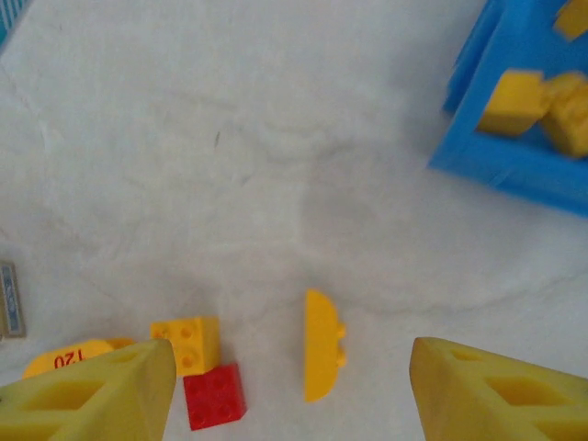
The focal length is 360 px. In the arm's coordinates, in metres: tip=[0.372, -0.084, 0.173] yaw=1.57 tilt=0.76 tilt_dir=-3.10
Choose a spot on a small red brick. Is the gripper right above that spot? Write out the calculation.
Small red brick: at (214, 395)
Going straight down, the gripper lands at: (300, 344)
Offset right in the image ≈ -0.052 m
Offset up in the image ≈ -0.029 m
Image right, in the arm's axes = (cos(yaw), sin(yaw)) = (cos(1.57), sin(1.57)) = (0.001, 1.000)
Image up, in the arm's axes = (-sin(yaw), cos(yaw)) = (-1.000, 0.001)
Move = offset right · image right + offset up · image up = -0.052 · (0.001, 1.000) + (-0.029) · (-1.000, 0.001) = (0.029, -0.052) m
Target = tip + move = (0.372, -0.084) + (0.029, -0.052) = (0.401, -0.136) m
Distance to move = √(0.029² + (-0.052)²) = 0.060 m
Lined up (within 0.02 m)? 0.060 ≥ 0.02, so no
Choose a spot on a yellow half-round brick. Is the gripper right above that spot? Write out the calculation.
Yellow half-round brick: at (322, 344)
Going straight down, the gripper lands at: (300, 344)
Offset right in the image ≈ 0.013 m
Offset up in the image ≈ 0.000 m
Image right, in the arm's axes = (cos(yaw), sin(yaw)) = (cos(1.57), sin(1.57)) = (0.001, 1.000)
Image up, in the arm's axes = (-sin(yaw), cos(yaw)) = (-1.000, 0.001)
Move = offset right · image right + offset up · image up = 0.013 · (0.001, 1.000) + 0.000 · (-1.000, 0.001) = (0.000, 0.013) m
Target = tip + move = (0.372, -0.084) + (0.000, 0.013) = (0.372, -0.071) m
Distance to move = √(0.000² + 0.013²) = 0.013 m
Lined up (within 0.02 m)? 0.013 < 0.02, so yes
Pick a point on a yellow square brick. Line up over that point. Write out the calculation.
Yellow square brick: at (188, 342)
Going straight down, the gripper lands at: (300, 344)
Offset right in the image ≈ -0.063 m
Offset up in the image ≈ 0.002 m
Image right, in the arm's axes = (cos(yaw), sin(yaw)) = (cos(1.57), sin(1.57)) = (0.001, 1.000)
Image up, in the arm's axes = (-sin(yaw), cos(yaw)) = (-1.000, 0.001)
Move = offset right · image right + offset up · image up = -0.063 · (0.001, 1.000) + 0.002 · (-1.000, 0.001) = (-0.002, -0.063) m
Target = tip + move = (0.372, -0.084) + (-0.002, -0.063) = (0.370, -0.147) m
Distance to move = √((-0.002)² + (-0.063)²) = 0.063 m
Already lined up (within 0.02 m)? 0.063 ≥ 0.02, so no
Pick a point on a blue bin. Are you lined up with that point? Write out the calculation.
Blue bin: at (514, 170)
Going straight down, the gripper lands at: (300, 344)
Offset right in the image ≈ 0.128 m
Offset up in the image ≈ 0.095 m
Image right, in the arm's axes = (cos(yaw), sin(yaw)) = (cos(1.57), sin(1.57)) = (0.001, 1.000)
Image up, in the arm's axes = (-sin(yaw), cos(yaw)) = (-1.000, 0.001)
Move = offset right · image right + offset up · image up = 0.128 · (0.001, 1.000) + 0.095 · (-1.000, 0.001) = (-0.095, 0.128) m
Target = tip + move = (0.372, -0.084) + (-0.095, 0.128) = (0.277, 0.044) m
Distance to move = √((-0.095)² + 0.128²) = 0.159 m
Lined up (within 0.02 m)? 0.159 ≥ 0.02, so no
